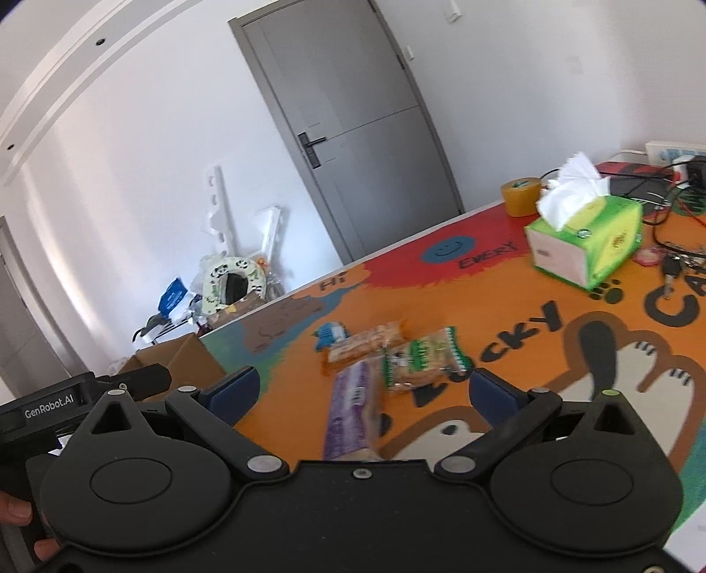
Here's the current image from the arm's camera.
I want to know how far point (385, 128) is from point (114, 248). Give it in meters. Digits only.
2.0
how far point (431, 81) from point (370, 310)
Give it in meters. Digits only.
1.6
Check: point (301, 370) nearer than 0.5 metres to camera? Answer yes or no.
yes
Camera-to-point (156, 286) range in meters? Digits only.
2.0
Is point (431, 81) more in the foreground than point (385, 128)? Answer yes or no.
yes
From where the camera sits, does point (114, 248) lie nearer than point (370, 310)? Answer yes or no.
no
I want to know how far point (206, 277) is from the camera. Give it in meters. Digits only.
1.7
